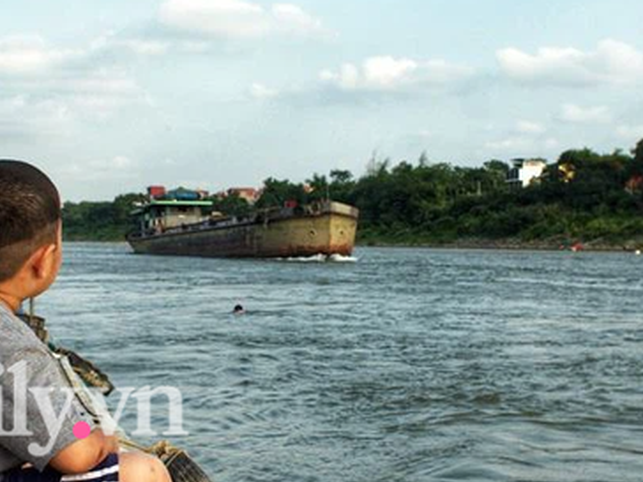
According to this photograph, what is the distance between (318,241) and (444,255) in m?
15.7

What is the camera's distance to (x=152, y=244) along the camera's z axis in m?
65.5

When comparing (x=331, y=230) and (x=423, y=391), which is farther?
(x=331, y=230)

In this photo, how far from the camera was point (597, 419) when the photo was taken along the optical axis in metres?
10.8

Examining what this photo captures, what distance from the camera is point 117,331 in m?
20.1

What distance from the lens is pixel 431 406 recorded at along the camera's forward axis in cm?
1170

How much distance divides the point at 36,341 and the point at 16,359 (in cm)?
8

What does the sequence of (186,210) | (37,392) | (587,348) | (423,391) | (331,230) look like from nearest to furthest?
(37,392) → (423,391) → (587,348) → (331,230) → (186,210)

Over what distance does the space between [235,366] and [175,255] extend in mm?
50605

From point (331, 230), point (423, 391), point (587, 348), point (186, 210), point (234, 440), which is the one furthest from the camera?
point (186, 210)

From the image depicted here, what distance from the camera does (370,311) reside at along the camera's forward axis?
80.8 ft

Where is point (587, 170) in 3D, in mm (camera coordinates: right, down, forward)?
(18334, -4856, 77495)

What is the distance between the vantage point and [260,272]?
43.6 meters

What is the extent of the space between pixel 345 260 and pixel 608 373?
1522 inches

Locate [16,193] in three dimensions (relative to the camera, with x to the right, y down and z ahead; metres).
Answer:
(-0.73, -0.12, 2.58)

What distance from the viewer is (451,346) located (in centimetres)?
1742

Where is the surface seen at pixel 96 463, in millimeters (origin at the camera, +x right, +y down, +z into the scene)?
(-533, 528, 2544)

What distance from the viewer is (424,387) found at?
13.1 m

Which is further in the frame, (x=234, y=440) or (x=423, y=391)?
(x=423, y=391)

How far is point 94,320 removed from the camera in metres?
22.4

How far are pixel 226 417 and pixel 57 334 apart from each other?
31.6 feet

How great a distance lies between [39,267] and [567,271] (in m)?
41.2

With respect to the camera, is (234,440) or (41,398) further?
(234,440)
